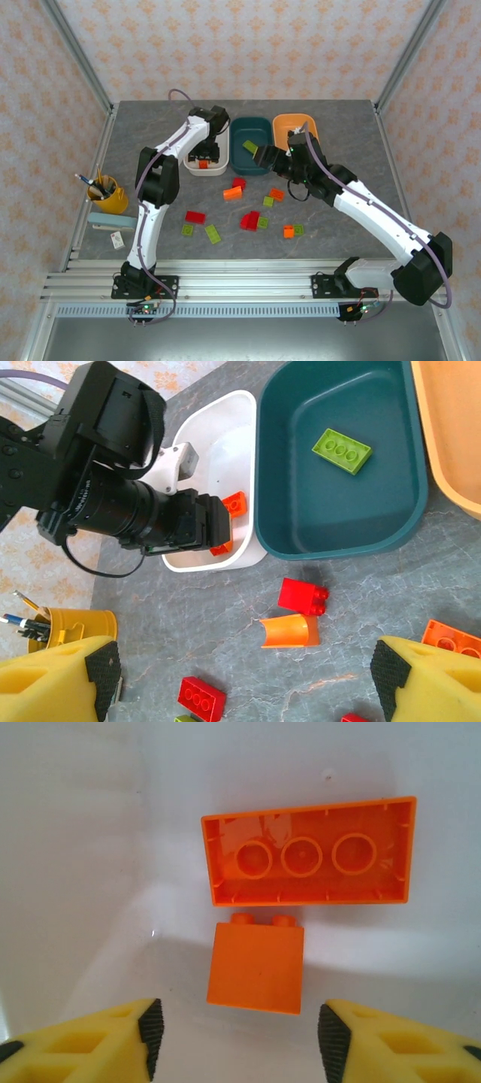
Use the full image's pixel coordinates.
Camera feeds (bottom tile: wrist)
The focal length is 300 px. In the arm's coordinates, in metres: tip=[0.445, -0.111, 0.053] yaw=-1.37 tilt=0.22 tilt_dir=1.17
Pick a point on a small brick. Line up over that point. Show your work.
Small brick: pixel (256, 965)
Spot straight below the gripper: (243, 1002)
Error right in the image ≈ 0.004 m
Error up in the image ≈ 0.011 m
Image right, in the arm's axes = (cos(yaw), sin(yaw)) = (cos(-1.37), sin(-1.37)) = (0.199, -0.980)
Image up, in the arm's axes = (-sin(yaw), cos(yaw)) = (0.980, 0.199)
Move = error right × image right + error up × image up = 0.004 × (0.199, -0.980) + 0.011 × (0.980, 0.199) = (0.012, -0.002) m
New position = tip + move = (0.445, -0.111) + (0.012, -0.002) = (0.457, -0.113) m
Distance to move = √(0.012² + (-0.002)²) = 0.012 m
Lined up already (within 0.02 m)? 0.012 < 0.02, so yes
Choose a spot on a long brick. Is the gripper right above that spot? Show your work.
Long brick: pixel (308, 855)
Spot straight below the gripper: (243, 1002)
Error right in the image ≈ 0.020 m
Error up in the image ≈ 0.046 m
Image right, in the arm's axes = (cos(yaw), sin(yaw)) = (cos(-1.37), sin(-1.37)) = (0.199, -0.980)
Image up, in the arm's axes = (-sin(yaw), cos(yaw)) = (0.980, 0.199)
Move = error right × image right + error up × image up = 0.020 × (0.199, -0.980) + 0.046 × (0.980, 0.199) = (0.049, -0.010) m
New position = tip + move = (0.445, -0.111) + (0.049, -0.010) = (0.494, -0.121) m
Distance to move = √(0.049² + (-0.010)²) = 0.050 m
Lined up (within 0.02 m)? 0.050 ≥ 0.02, so no
